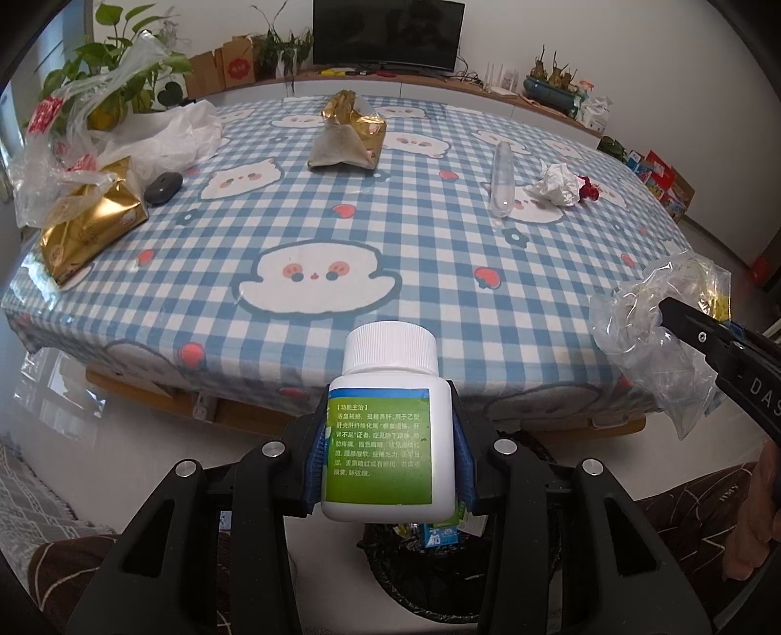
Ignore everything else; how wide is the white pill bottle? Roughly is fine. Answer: 0.04 metres
